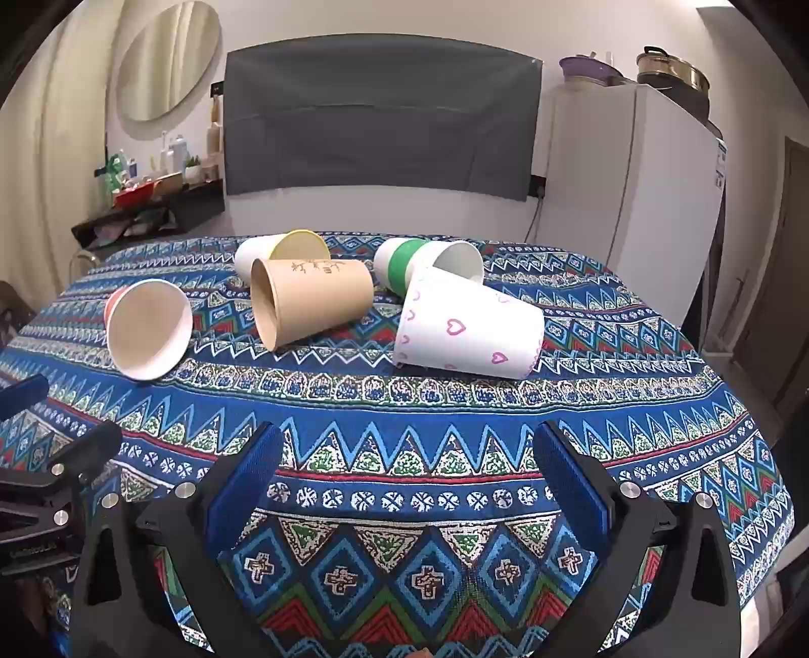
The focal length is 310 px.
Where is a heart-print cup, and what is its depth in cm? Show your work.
Position in the image: (469, 324)
Endpoints: (464, 371), (478, 283)
Apparent size = √((478 - 464)² + (371 - 283)²) = 89 px
Real size ≈ 5.7 cm
Depth = focal length · real size / apparent size = 310 · 5.7 / 89 = 19.9 cm
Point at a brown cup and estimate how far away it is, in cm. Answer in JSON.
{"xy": [308, 299], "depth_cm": 20.8}
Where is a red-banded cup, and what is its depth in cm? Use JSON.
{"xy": [149, 329], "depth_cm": 18.1}
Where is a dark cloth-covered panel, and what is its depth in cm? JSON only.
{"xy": [379, 121], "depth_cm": 86.9}
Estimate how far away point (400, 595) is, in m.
0.097
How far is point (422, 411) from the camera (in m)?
0.190
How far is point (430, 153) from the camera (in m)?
0.944
